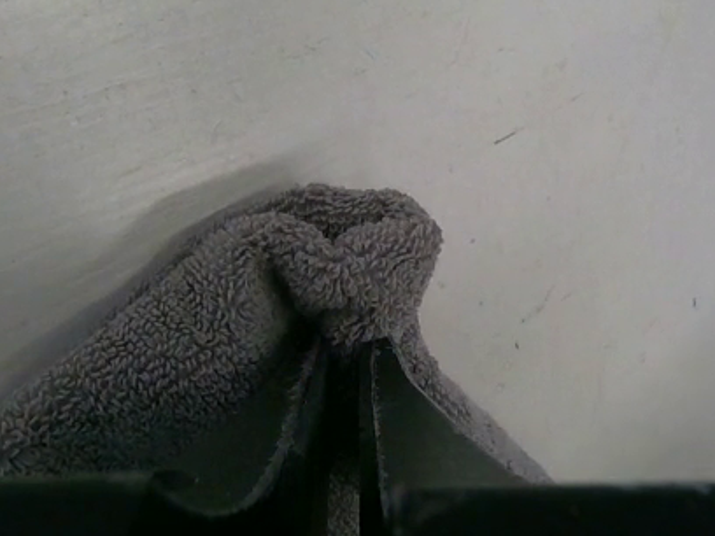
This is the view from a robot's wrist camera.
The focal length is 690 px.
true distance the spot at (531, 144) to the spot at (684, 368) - 0.14 meters
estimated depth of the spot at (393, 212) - 0.14 meters
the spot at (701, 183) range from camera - 0.27 meters
